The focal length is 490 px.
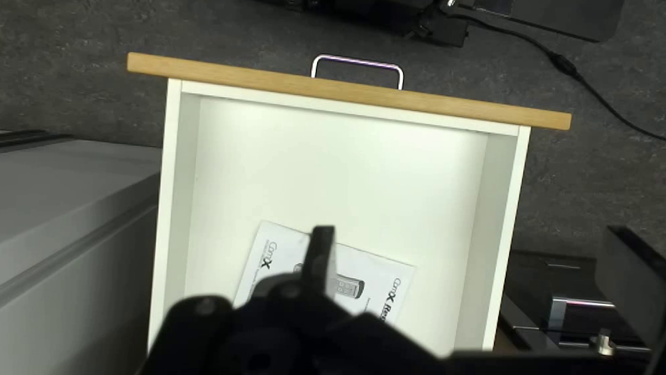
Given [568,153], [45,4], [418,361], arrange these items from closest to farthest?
[418,361] → [45,4] → [568,153]

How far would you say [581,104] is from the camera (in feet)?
4.537

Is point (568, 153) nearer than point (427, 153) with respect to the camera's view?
No

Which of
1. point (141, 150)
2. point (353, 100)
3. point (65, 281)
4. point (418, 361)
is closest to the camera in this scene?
point (418, 361)

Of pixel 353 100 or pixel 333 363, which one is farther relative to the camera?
pixel 353 100

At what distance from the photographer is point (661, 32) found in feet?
4.463

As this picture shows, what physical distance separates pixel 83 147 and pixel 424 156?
82.8cm

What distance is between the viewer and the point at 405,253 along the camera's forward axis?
65.2 cm

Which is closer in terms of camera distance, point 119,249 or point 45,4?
point 119,249

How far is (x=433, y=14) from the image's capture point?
0.599 metres

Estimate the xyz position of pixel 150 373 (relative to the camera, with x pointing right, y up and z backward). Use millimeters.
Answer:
(-33, -34, -92)

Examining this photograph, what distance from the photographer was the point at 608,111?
1.390 m

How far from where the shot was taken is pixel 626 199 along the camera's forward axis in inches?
56.63

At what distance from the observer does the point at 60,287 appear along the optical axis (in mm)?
570

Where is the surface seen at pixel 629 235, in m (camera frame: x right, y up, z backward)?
(0.087, -0.014, -0.138)

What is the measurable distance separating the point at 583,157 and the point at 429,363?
59.80 inches

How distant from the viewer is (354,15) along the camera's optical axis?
1.317 meters

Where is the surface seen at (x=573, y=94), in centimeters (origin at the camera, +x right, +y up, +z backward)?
(70.7, 27.4, -137.7)

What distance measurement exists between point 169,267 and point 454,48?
1.055m

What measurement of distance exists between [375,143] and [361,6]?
0.773 meters

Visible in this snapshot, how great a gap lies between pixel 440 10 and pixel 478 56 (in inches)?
34.49

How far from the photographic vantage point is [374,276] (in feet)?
2.140

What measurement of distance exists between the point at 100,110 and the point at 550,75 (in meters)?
1.251
